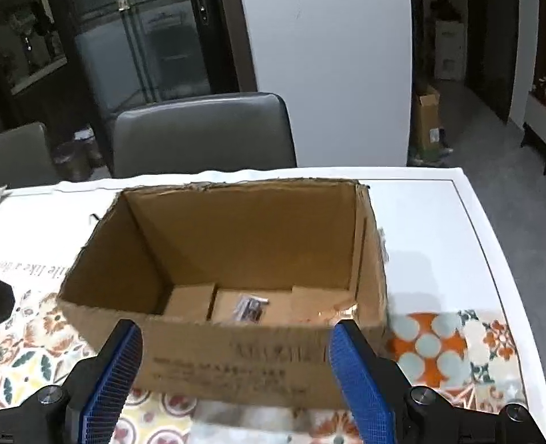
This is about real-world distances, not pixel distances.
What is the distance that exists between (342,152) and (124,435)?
132.0cm

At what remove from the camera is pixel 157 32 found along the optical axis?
123.9 cm

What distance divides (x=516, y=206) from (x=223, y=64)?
1567 mm

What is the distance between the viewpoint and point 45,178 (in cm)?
77.5

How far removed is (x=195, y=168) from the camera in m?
0.66

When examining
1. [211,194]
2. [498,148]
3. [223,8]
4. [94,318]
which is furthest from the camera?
[498,148]

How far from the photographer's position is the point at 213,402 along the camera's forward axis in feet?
1.00

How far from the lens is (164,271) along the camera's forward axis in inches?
15.64

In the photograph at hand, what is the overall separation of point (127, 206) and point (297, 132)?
1140 mm

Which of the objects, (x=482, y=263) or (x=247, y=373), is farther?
(x=482, y=263)

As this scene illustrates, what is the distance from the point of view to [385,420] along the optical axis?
0.07 meters

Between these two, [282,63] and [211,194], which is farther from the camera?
[282,63]

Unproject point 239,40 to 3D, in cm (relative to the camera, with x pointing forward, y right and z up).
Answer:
(115.5, -10.8, 66.0)

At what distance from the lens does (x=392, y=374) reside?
91 millimetres

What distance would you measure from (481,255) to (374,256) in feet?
0.88

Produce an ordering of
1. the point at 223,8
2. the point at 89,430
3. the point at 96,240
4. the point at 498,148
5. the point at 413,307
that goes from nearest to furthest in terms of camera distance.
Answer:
1. the point at 89,430
2. the point at 96,240
3. the point at 413,307
4. the point at 223,8
5. the point at 498,148

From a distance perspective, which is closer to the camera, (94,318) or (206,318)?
(94,318)

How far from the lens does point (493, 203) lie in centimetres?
155.5

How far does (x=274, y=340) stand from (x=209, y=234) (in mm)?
172

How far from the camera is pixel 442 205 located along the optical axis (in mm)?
489

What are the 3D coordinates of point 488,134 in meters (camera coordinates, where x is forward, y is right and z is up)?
(2.092, 1.531, 0.616)

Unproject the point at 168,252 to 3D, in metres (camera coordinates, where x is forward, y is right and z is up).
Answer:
(0.374, -0.114, -0.033)

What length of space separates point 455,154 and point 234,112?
176.8 cm
